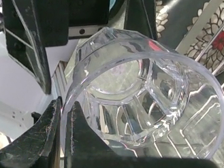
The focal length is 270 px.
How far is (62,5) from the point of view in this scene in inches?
9.10

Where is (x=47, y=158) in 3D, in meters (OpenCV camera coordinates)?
(-0.017, 0.020, 0.070)

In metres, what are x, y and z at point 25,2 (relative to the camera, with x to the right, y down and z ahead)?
(-0.064, -0.061, 0.190)

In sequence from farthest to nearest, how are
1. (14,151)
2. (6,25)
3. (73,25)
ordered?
(73,25) > (6,25) > (14,151)

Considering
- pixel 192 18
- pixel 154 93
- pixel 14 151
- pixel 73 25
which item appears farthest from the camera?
pixel 192 18

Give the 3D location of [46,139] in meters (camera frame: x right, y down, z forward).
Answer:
(-0.022, 0.018, 0.088)

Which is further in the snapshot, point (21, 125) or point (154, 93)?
point (21, 125)

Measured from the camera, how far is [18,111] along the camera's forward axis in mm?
619

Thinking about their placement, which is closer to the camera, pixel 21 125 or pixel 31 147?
pixel 31 147

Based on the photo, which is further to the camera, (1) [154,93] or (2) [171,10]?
(2) [171,10]

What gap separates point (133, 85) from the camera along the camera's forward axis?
185mm

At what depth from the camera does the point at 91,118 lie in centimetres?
17.6

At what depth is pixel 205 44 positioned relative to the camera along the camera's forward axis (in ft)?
1.332

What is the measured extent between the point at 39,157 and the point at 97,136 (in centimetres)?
2.8

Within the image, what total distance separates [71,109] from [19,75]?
0.841 meters

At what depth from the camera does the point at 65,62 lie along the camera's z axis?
92.5cm

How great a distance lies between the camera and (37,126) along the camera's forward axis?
10.1 centimetres

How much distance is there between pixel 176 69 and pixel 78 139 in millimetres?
88

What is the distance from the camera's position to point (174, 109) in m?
0.175

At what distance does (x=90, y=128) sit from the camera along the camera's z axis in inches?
3.95

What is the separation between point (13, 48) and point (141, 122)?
0.425 feet

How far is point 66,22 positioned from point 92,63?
0.390 feet

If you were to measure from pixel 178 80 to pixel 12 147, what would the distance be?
0.110 metres
